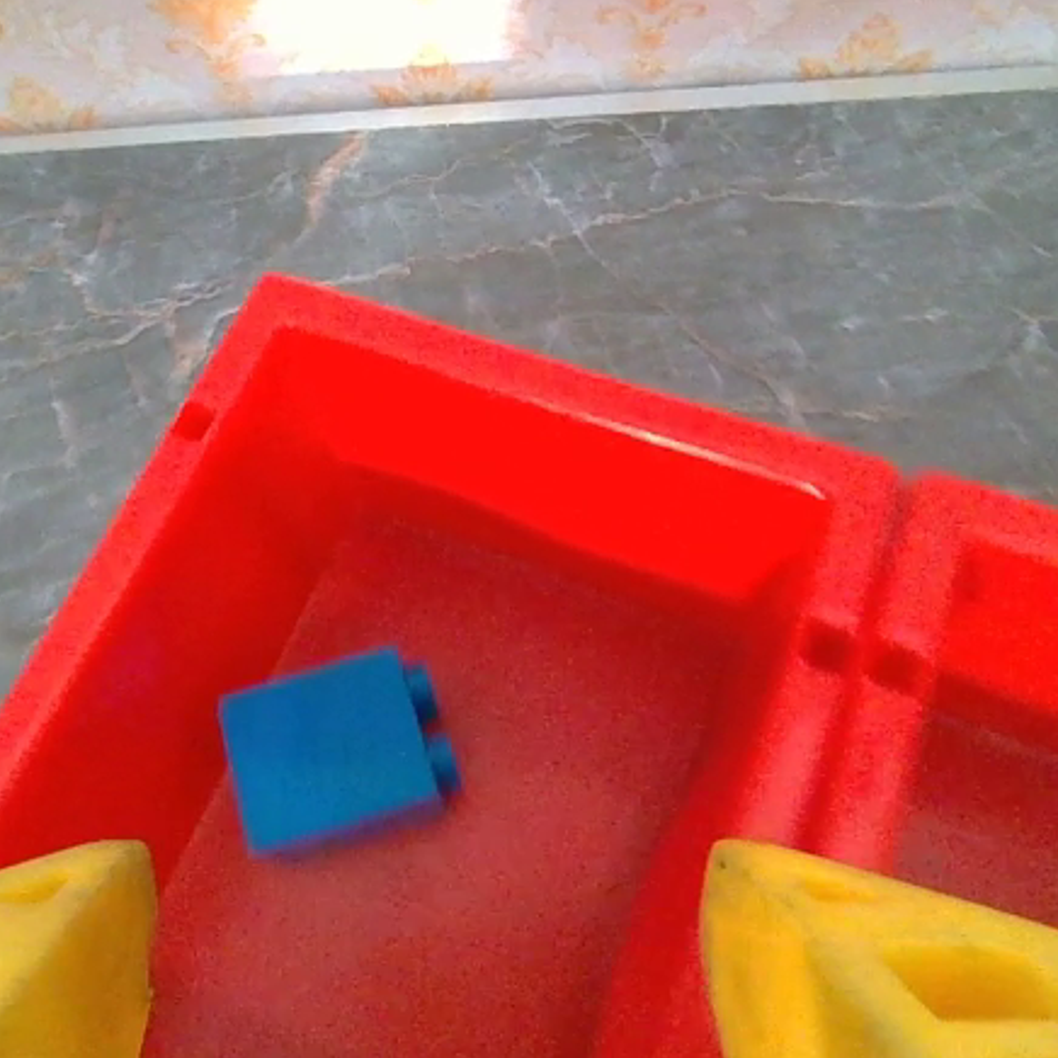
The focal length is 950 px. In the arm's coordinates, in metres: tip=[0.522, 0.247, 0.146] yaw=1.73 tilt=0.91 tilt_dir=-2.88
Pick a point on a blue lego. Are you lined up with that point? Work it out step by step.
Blue lego: at (333, 758)
Going straight down, the gripper lands at: (503, 938)
Gap right in the image ~ -0.030 m
Gap up in the image ~ 0.031 m
Image right, in the arm's axes = (cos(yaw), sin(yaw)) = (cos(1.73), sin(1.73)) = (-0.159, 0.987)
Image up, in the arm's axes = (-sin(yaw), cos(yaw)) = (-0.987, -0.159)
Move = gap right * image right + gap up * image up = -0.030 * (-0.159, 0.987) + 0.031 * (-0.987, -0.159) = (-0.026, -0.035) m
Target = tip + move = (0.522, 0.247) + (-0.026, -0.035) = (0.496, 0.212) m
Length of the move = sqrt((-0.026)**2 + (-0.035)**2) = 0.044 m
Lined up (within 0.02 m)? 0.044 >= 0.02, so no
